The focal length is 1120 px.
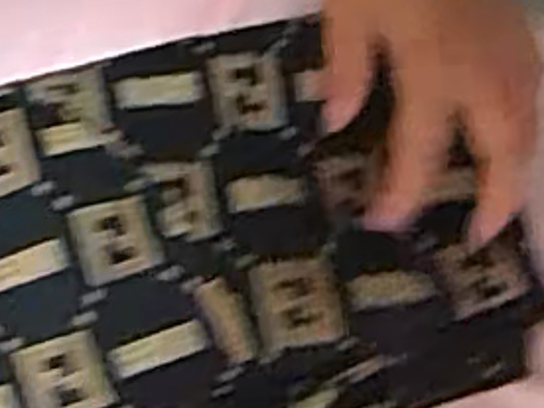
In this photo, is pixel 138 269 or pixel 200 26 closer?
pixel 138 269

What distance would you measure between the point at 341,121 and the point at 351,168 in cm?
3.5

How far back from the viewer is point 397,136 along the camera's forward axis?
46.1 centimetres

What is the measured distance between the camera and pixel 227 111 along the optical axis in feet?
1.66

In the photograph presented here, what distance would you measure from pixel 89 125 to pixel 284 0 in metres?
0.14

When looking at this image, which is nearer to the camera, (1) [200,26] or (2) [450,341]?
(2) [450,341]

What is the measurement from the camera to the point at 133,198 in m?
0.49

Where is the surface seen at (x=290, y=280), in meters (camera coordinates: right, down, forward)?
(0.008, 0.033, 0.481)

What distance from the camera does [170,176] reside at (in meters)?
0.49

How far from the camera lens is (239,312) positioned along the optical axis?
0.48m

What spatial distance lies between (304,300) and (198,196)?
0.06 meters

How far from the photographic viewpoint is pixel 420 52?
1.453 feet

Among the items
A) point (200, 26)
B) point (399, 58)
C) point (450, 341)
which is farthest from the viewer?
point (200, 26)

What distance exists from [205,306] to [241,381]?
3.7 centimetres

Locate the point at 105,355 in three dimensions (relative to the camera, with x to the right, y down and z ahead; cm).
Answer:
(-6.9, 6.3, 47.1)

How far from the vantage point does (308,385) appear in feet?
1.63

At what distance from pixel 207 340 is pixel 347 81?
12.4cm

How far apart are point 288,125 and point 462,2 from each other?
105 mm

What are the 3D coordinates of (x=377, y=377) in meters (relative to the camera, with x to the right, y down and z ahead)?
(0.049, 0.080, 0.525)

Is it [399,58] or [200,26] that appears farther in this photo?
[200,26]

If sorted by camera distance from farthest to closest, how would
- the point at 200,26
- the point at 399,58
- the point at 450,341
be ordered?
the point at 200,26 → the point at 450,341 → the point at 399,58

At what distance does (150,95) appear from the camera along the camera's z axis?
50.1 centimetres

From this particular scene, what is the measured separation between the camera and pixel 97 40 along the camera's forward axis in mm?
579
